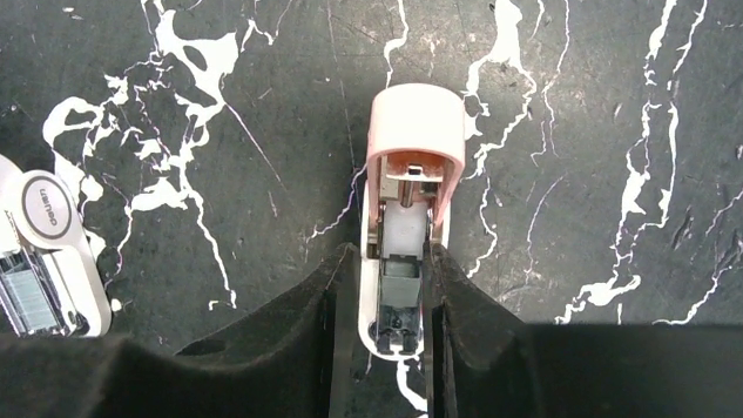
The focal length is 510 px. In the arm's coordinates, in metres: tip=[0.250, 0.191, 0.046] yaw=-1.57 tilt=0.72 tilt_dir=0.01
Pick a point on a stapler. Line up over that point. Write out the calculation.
Stapler: pixel (0, 211)
Spot straight below the gripper: (388, 247)
Error right in the picture: about -0.120 m
Error up in the picture: about 0.011 m
Picture right, in the arm's axes = (cos(yaw), sin(yaw)) = (cos(-1.57), sin(-1.57)) = (0.001, -1.000)
Picture up, in the arm's axes = (-sin(yaw), cos(yaw)) = (1.000, 0.001)
Move = error right * picture right + error up * picture up = -0.120 * (0.001, -1.000) + 0.011 * (1.000, 0.001) = (0.011, 0.120) m
Goal = tip + move = (0.250, 0.191) + (0.011, 0.120) = (0.261, 0.311) m
Length of the move = sqrt(0.011^2 + 0.120^2) = 0.121 m
Lined up before the move (within 0.02 m)? 0.121 >= 0.02, so no
